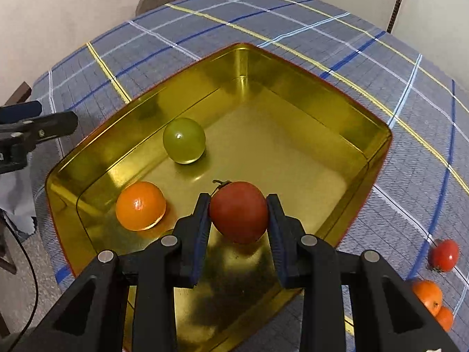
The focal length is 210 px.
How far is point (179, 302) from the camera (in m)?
0.118
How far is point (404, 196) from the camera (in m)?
0.155
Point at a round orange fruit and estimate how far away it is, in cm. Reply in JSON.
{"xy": [140, 205], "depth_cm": 12.9}
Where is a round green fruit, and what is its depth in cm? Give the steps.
Pixel: (184, 140)
Opposite edges: (184, 117), (184, 164)
Size in the image = 164 − 117 = 47 px
Physical size ≈ 3.8 cm
Distance = focal length × physical size ÷ size in the image = 210 × 3.8 ÷ 47 = 17.0 cm
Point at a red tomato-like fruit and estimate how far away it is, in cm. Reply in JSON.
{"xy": [239, 211], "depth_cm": 10.1}
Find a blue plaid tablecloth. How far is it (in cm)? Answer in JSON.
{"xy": [413, 125], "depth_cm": 20.3}
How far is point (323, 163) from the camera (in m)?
0.178
